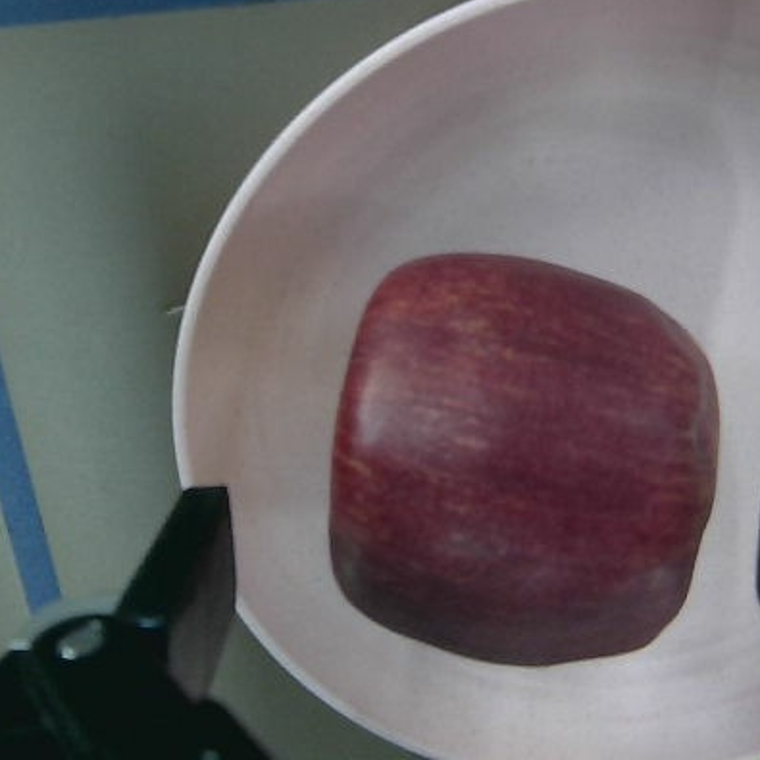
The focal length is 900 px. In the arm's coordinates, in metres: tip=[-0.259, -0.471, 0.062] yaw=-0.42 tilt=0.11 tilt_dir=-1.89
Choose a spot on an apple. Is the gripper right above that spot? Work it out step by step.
Apple: at (526, 437)
Going straight down, the gripper lands at: (493, 513)
Gap right in the picture ≈ 0.004 m
Gap up in the picture ≈ 0.020 m
Picture right, in the arm's axes = (cos(yaw), sin(yaw)) = (cos(-0.42), sin(-0.42)) = (0.913, -0.408)
Picture up, in the arm's axes = (-sin(yaw), cos(yaw)) = (0.408, 0.913)
Move = gap right · picture right + gap up · picture up = 0.004 · (0.913, -0.408) + 0.020 · (0.408, 0.913) = (0.012, 0.017) m
Goal = tip + move = (-0.259, -0.471) + (0.012, 0.017) = (-0.247, -0.454) m
Length of the move = √(0.012² + 0.017²) = 0.021 m
Lined up (within 0.02 m)? 0.021 ≥ 0.02, so no
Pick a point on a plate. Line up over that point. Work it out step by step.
Plate: at (735, 143)
Going straight down, the gripper lands at: (493, 513)
Gap right in the picture ≈ 0.055 m
Gap up in the picture ≈ 0.056 m
Picture right, in the arm's axes = (cos(yaw), sin(yaw)) = (cos(-0.42), sin(-0.42)) = (0.913, -0.408)
Picture up, in the arm's axes = (-sin(yaw), cos(yaw)) = (0.408, 0.913)
Move = gap right · picture right + gap up · picture up = 0.055 · (0.913, -0.408) + 0.056 · (0.408, 0.913) = (0.073, 0.029) m
Goal = tip + move = (-0.259, -0.471) + (0.073, 0.029) = (-0.186, -0.442) m
Length of the move = √(0.073² + 0.029²) = 0.079 m
Lined up before the move (within 0.02 m)? 0.079 ≥ 0.02, so no
